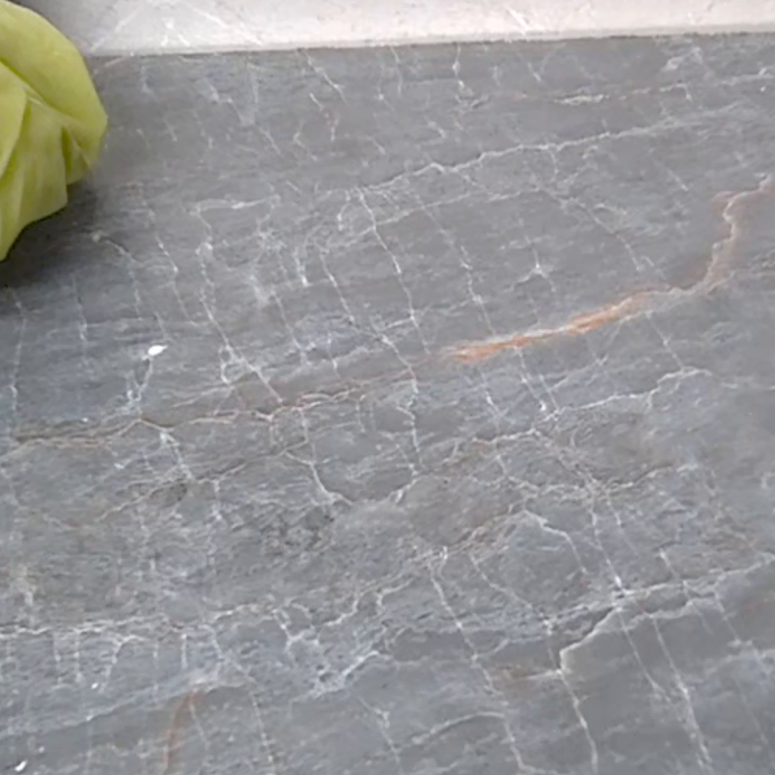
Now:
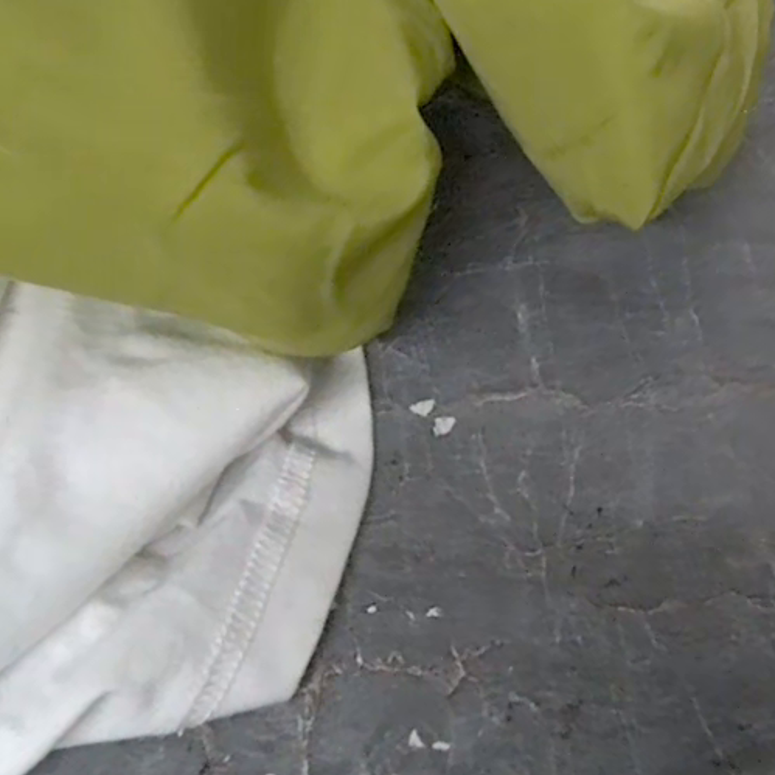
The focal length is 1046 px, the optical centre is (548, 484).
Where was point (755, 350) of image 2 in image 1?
[66, 410]
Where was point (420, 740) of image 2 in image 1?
out of view
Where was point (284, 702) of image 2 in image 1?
out of view
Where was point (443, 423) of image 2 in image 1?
out of view
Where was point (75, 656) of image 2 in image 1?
out of view
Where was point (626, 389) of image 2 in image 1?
out of view
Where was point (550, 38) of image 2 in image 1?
out of view
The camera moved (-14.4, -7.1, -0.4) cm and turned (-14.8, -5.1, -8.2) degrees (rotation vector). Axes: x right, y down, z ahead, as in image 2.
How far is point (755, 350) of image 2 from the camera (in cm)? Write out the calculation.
Same point in image 1: (66, 410)
Lens distortion: small
With the camera's turn undone = (66, 410) rotated by (14.8, 5.1, 8.2) degrees = (185, 71)
Shift in x = 185 − 755 = -570 px
Pixels from centre = 185 − 548 = -363 px
Depth = (focal length × move right − pixels from centre × move ahead) ÷ shift = (1046 × (-14.4) − (-363) × (-0.4)) ÷ (-570) = (-15062.4 − 145.2) ÷ (-570) = -15207.6 ÷ (-570) = 26.7 cm
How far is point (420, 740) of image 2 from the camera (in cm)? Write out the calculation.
Same point in image 1: out of view, so can't triangulate
Depth by eye ≈ 22.6 cm
